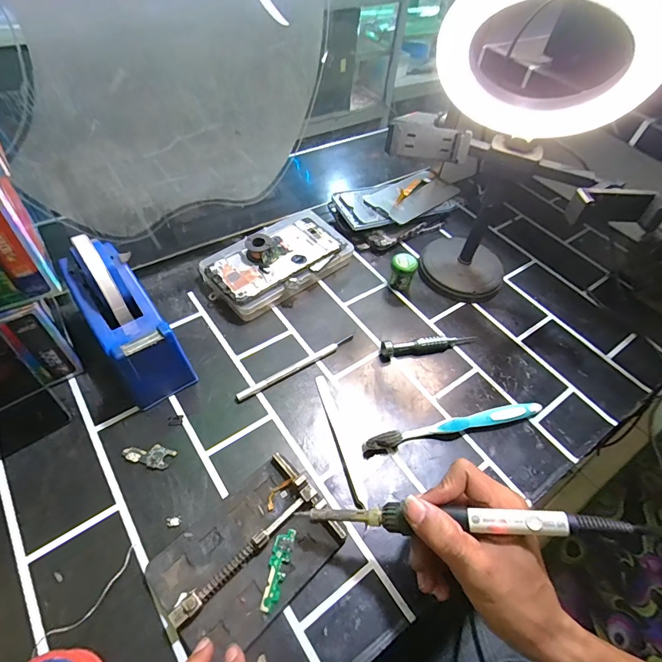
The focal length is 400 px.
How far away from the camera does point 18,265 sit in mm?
291

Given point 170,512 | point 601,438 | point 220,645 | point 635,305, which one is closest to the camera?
point 220,645

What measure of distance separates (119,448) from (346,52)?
1582mm

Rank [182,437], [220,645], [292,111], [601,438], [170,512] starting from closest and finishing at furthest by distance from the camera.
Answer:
1. [220,645]
2. [170,512]
3. [182,437]
4. [601,438]
5. [292,111]

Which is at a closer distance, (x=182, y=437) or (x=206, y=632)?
(x=206, y=632)

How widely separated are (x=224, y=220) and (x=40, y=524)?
372 mm

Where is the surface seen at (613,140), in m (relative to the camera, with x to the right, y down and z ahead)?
(0.301, -0.203, 0.423)

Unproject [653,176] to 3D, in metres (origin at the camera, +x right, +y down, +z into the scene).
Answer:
(0.333, -0.160, 0.410)

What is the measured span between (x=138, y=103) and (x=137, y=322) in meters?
0.198

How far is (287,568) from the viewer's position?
29.4 cm

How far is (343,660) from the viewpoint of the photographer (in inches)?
10.70

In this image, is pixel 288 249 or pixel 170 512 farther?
pixel 288 249

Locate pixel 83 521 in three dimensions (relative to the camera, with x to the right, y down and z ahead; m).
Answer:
(-0.192, 0.147, 0.308)

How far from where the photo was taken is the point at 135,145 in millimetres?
380

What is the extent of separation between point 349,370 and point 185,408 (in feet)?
0.540

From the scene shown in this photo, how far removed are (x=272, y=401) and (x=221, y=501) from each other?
99 millimetres

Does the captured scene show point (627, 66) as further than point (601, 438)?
No

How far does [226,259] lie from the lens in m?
0.463

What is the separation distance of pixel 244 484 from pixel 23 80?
360 mm

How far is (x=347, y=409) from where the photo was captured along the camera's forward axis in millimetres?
387

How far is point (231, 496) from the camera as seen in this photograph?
0.323 metres

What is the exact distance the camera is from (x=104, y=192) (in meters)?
0.387

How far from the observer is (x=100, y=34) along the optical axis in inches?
12.31
